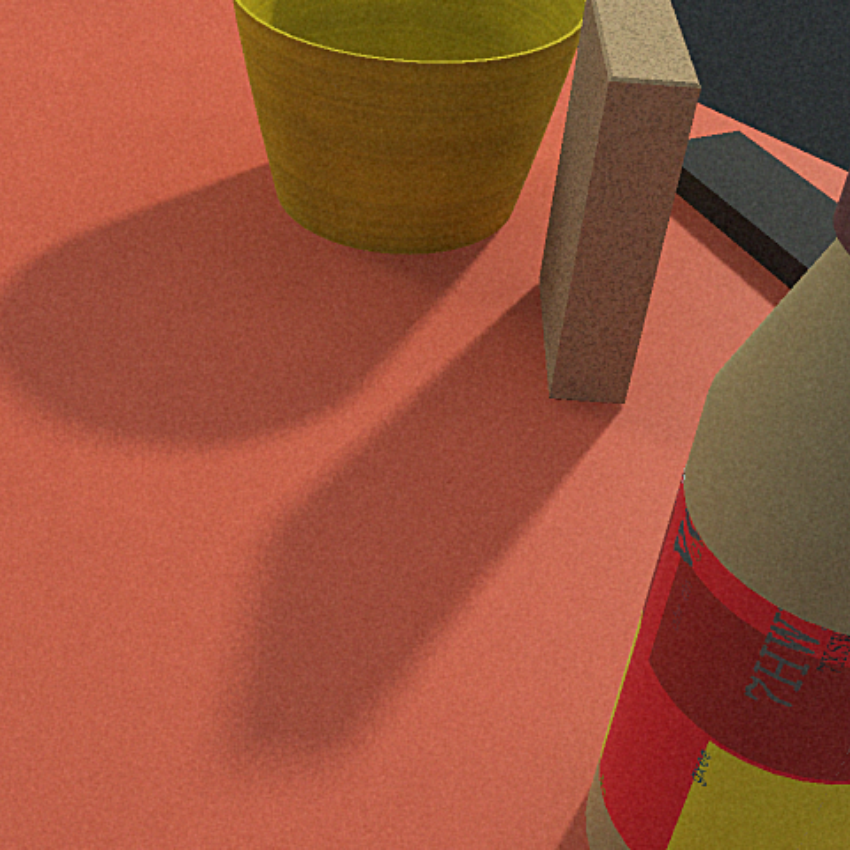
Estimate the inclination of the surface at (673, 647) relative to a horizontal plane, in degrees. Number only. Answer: 90
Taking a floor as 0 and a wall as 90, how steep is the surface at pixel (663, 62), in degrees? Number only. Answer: 0
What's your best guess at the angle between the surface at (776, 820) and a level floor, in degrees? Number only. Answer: 90
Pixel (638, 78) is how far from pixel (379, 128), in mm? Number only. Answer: 89
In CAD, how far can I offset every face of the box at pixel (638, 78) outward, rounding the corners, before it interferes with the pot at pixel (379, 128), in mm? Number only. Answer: 13
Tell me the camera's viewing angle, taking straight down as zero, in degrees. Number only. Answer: 50
